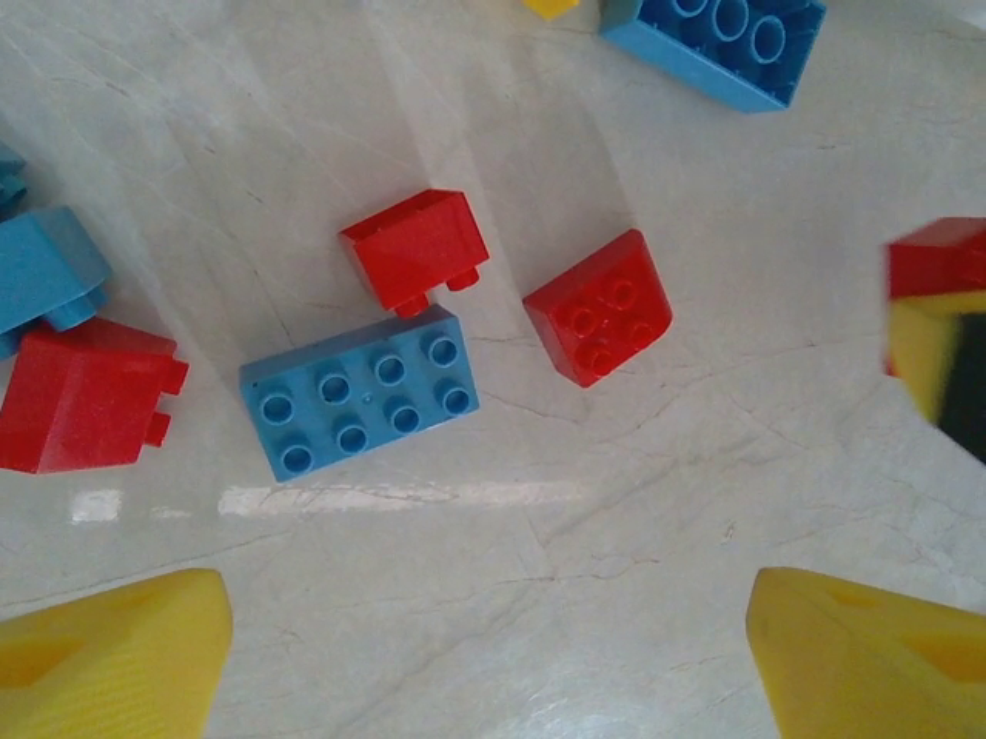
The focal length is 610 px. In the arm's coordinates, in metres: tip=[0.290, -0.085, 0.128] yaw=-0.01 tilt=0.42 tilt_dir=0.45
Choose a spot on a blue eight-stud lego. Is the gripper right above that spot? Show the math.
Blue eight-stud lego: at (361, 391)
Going straight down, the gripper lands at: (367, 415)
Error right in the image: about -0.001 m
Error up in the image: about 0.007 m
Image right, in the arm's axes = (cos(yaw), sin(yaw)) = (cos(-0.01), sin(-0.01)) = (1.000, -0.010)
Image up, in the arm's axes = (-sin(yaw), cos(yaw)) = (0.010, 1.000)
Move = error right * image right + error up * image up = -0.001 * (1.000, -0.010) + 0.007 * (0.010, 1.000) = (-0.001, 0.007) m
Target = tip + move = (0.290, -0.085) + (-0.001, 0.007) = (0.289, -0.078) m
Length of the move = sqrt((-0.001)^2 + 0.007^2) = 0.007 m
Lined up (within 0.02 m)? 0.007 < 0.02, so yes
